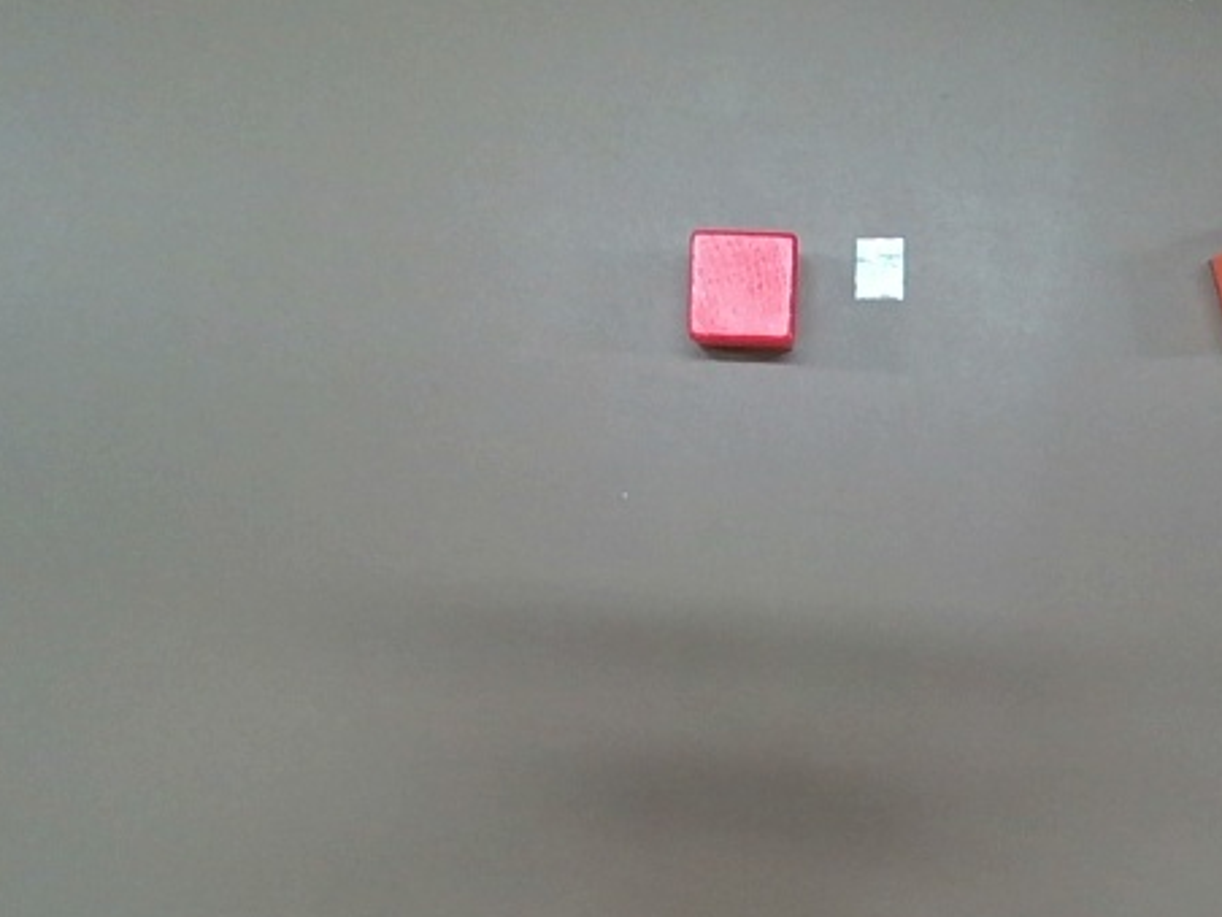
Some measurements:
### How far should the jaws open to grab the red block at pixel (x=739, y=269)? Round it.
About 5 cm

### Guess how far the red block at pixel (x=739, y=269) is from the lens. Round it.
About 49 cm

